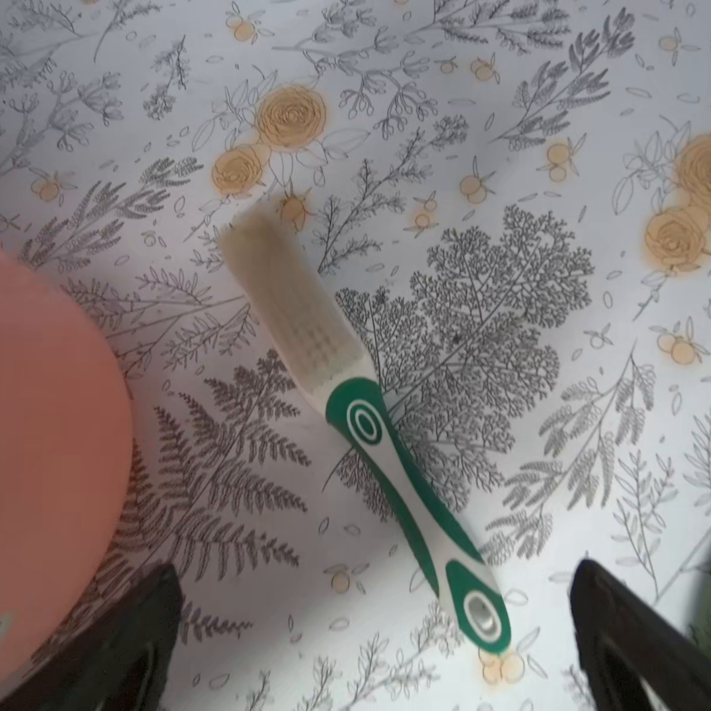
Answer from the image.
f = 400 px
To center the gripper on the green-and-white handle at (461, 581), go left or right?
Right
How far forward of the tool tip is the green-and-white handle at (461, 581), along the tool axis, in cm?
3.6 centimetres
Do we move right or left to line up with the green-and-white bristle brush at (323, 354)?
Left
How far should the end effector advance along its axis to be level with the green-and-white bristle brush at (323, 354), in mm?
85 millimetres
